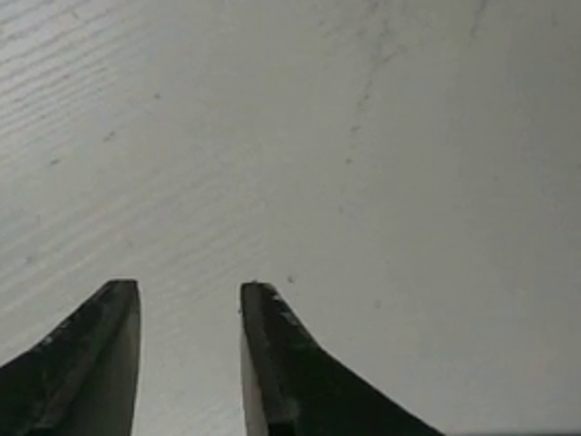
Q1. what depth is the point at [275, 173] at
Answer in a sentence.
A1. As far as I can tell, the point at [275, 173] is 10.2 inches from the camera.

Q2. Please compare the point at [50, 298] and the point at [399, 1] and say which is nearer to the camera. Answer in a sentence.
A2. Of the point at [399, 1] and the point at [50, 298], the one nearer the lens is the point at [50, 298].

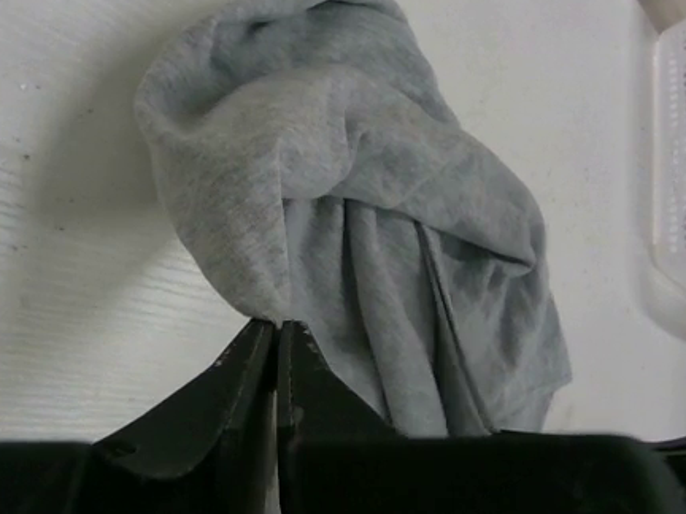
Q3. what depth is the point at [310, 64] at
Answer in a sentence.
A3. As far as I can tell, the point at [310, 64] is 10.0 inches from the camera.

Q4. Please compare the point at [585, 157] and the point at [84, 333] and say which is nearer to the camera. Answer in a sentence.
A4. Of the point at [84, 333] and the point at [585, 157], the one nearer the lens is the point at [84, 333].

